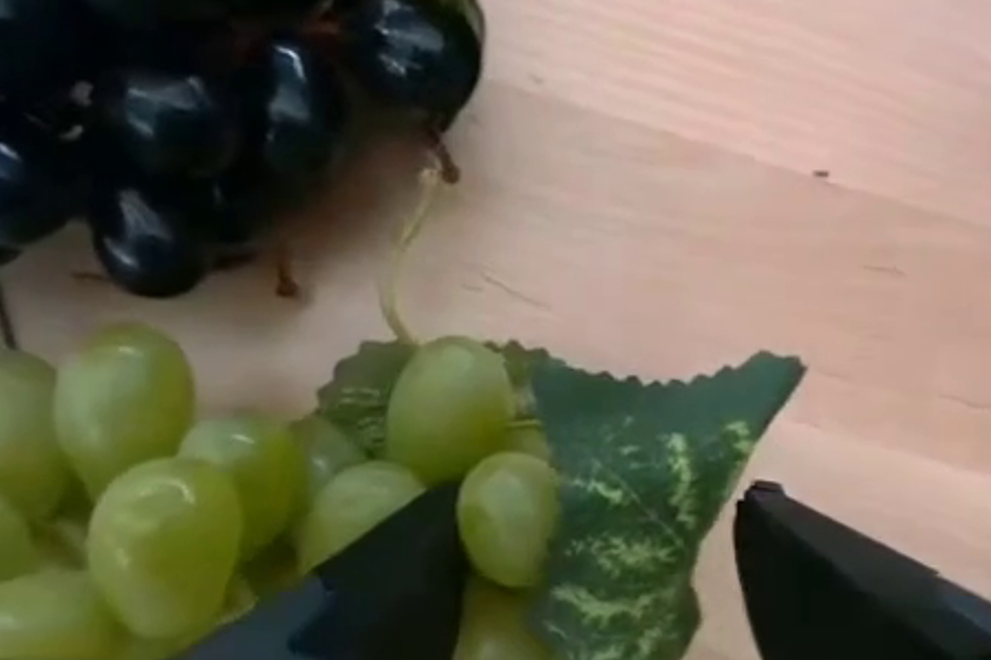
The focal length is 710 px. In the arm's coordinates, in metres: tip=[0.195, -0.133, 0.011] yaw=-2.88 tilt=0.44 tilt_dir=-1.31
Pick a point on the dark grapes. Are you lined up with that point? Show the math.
Dark grapes: pixel (126, 124)
Spot straight below the gripper: (614, 509)
Offset right in the image ≈ -0.073 m
Offset up in the image ≈ 0.056 m
Image right, in the arm's axes = (cos(yaw), sin(yaw)) = (cos(-2.88), sin(-2.88)) = (-0.966, -0.259)
Image up, in the arm's axes = (-sin(yaw), cos(yaw)) = (0.259, -0.966)
Move = offset right * image right + offset up * image up = -0.073 * (-0.966, -0.259) + 0.056 * (0.259, -0.966) = (0.085, -0.035) m
New position = tip + move = (0.195, -0.133) + (0.085, -0.035) = (0.280, -0.168) m
Distance to move = sqrt(0.085^2 + (-0.035)^2) = 0.092 m
Lined up (within 0.02 m)? 0.092 >= 0.02, so no
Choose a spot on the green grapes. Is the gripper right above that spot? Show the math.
Green grapes: pixel (190, 511)
Spot straight below the gripper: (614, 509)
Offset right in the image ≈ -0.058 m
Offset up in the image ≈ 0.000 m
Image right, in the arm's axes = (cos(yaw), sin(yaw)) = (cos(-2.88), sin(-2.88)) = (-0.966, -0.259)
Image up, in the arm's axes = (-sin(yaw), cos(yaw)) = (0.259, -0.966)
Move = offset right * image right + offset up * image up = -0.058 * (-0.966, -0.259) + 0.000 * (0.259, -0.966) = (0.056, 0.015) m
New position = tip + move = (0.195, -0.133) + (0.056, 0.015) = (0.251, -0.118) m
Distance to move = sqrt(0.056^2 + 0.015^2) = 0.058 m
Lined up (within 0.02 m)? 0.058 >= 0.02, so no
